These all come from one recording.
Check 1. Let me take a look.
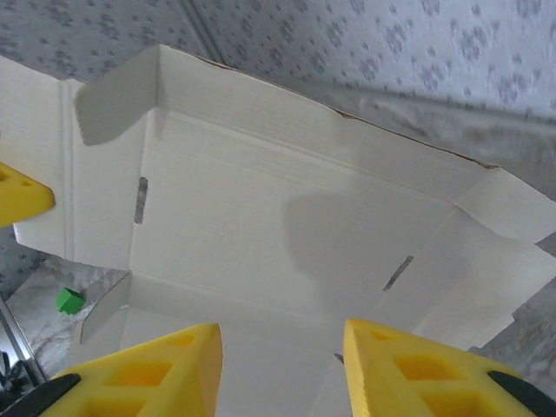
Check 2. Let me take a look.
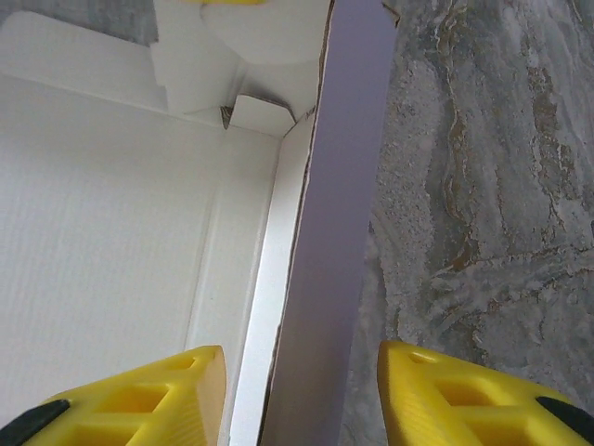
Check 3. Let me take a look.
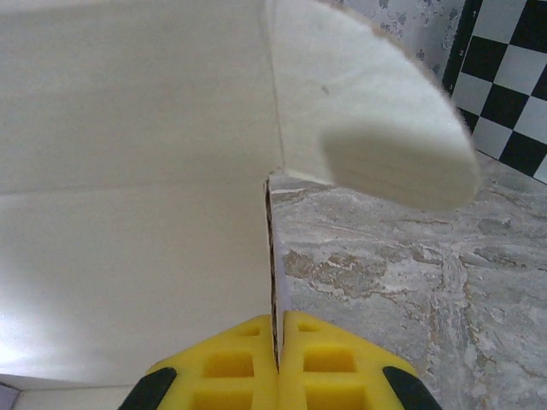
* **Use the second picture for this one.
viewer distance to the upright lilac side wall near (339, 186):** 100 mm.
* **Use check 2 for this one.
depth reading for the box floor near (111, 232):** 217 mm.
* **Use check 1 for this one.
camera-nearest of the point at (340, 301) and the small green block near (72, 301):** The point at (340, 301).
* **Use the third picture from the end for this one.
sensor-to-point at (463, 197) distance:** 203 mm.
